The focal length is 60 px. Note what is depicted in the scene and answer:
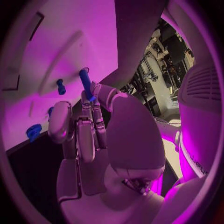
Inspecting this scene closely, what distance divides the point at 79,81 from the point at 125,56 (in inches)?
5.76

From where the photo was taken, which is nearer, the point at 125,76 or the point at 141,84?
the point at 125,76

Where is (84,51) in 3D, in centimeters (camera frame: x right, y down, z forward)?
(-4.0, -7.4, 7.5)

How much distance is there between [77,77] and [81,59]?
0.118ft

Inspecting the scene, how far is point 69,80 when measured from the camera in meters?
0.100

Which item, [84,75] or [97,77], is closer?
[84,75]

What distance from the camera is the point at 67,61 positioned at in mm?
67

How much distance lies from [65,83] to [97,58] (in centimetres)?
7.5

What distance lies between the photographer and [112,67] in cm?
17.8

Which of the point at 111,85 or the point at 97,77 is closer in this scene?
the point at 97,77

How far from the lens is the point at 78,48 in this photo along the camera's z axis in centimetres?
6.4

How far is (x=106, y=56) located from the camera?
0.118m

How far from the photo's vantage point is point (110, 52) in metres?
0.113

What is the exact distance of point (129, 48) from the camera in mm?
134

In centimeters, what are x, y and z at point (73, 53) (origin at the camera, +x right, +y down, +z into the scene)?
(-5.1, -6.5, 6.4)

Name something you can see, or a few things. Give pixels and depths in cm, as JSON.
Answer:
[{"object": "white plate", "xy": [70, 51], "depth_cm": 5.9}, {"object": "slim blue cylindrical peg", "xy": [85, 83], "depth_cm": 10.5}]

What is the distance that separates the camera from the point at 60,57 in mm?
56

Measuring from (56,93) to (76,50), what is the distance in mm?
84
